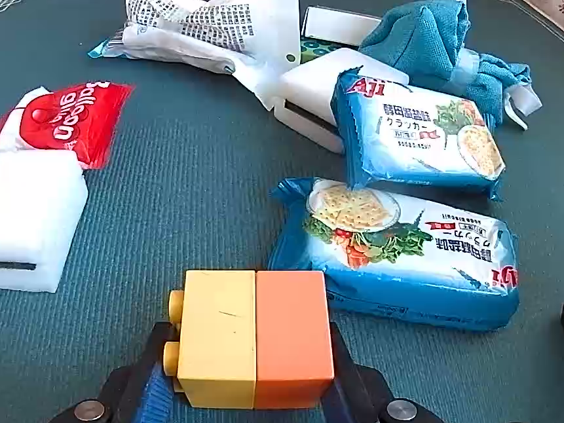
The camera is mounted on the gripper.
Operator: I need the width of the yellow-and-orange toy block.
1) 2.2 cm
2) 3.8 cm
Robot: 2)
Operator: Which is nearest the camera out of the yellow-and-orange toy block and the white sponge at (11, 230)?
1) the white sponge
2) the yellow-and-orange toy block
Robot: 2)
